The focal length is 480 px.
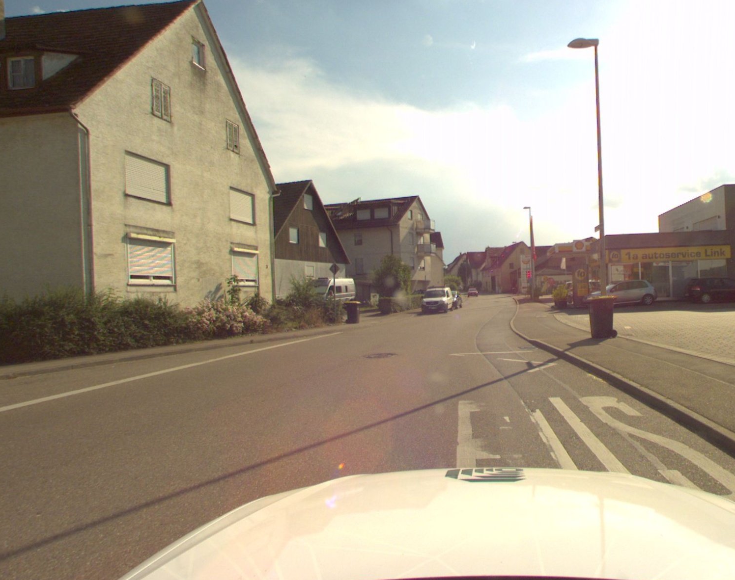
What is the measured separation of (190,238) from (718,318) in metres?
18.7

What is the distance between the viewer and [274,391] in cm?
790

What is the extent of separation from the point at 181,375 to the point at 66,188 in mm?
8216

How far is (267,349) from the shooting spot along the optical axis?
1451 centimetres

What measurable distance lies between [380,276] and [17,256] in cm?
2429

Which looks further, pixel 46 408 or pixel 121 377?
pixel 121 377

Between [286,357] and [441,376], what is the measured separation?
487cm

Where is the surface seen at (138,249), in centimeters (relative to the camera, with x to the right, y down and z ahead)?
(-696, -131, 1740)

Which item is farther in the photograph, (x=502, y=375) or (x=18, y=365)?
(x=18, y=365)

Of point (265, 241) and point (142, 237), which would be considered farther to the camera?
point (265, 241)

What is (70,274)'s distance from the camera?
15.6 metres

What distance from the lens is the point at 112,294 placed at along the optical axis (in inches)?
642

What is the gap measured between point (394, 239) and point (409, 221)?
3.36 m

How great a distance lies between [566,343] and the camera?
1054 cm

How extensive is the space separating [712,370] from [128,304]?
14967 mm

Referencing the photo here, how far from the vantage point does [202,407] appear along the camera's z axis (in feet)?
23.5

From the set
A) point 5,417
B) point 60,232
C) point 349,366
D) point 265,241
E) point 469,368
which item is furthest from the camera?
point 265,241

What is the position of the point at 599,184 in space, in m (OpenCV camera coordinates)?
(6.28, -2.83, 11.83)

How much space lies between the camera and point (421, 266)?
57231 millimetres

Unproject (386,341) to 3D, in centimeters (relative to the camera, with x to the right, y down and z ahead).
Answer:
(72, 155, 1479)

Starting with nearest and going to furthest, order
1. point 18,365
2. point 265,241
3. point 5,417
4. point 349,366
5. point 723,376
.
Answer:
1. point 723,376
2. point 5,417
3. point 349,366
4. point 18,365
5. point 265,241

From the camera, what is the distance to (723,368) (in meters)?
6.17

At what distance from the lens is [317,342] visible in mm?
15666
